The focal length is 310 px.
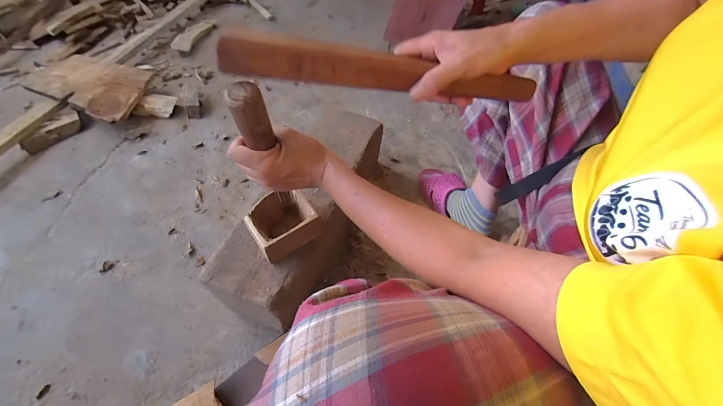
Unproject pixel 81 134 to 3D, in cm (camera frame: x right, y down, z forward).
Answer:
(-78.5, -19.1, 85.9)

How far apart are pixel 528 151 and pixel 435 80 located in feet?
0.82

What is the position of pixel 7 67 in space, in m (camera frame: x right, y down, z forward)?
(-1.294, -0.495, 1.121)

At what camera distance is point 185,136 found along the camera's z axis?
33.25 inches

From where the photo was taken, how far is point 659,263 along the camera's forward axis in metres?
0.16

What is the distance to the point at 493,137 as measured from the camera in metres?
0.57

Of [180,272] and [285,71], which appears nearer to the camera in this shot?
[285,71]

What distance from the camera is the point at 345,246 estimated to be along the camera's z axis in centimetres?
66.0

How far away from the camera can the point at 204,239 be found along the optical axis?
670mm

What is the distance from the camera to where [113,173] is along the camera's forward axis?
76.9 centimetres

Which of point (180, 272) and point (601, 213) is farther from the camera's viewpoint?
point (180, 272)

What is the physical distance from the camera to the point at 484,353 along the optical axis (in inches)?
6.51

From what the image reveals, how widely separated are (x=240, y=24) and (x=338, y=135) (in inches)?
35.71

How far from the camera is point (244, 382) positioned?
511 millimetres

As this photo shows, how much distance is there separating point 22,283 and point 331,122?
0.70m

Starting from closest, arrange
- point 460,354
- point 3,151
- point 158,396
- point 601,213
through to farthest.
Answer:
point 460,354 < point 601,213 < point 158,396 < point 3,151

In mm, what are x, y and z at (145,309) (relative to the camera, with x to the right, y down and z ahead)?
(-412, 203, 585)

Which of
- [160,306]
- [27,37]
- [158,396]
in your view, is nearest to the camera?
[158,396]

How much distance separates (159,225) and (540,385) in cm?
75.6

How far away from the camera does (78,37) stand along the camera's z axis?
1.16 metres

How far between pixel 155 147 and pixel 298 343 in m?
0.87

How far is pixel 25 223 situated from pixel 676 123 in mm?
1083

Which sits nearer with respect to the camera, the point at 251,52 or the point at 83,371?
the point at 251,52
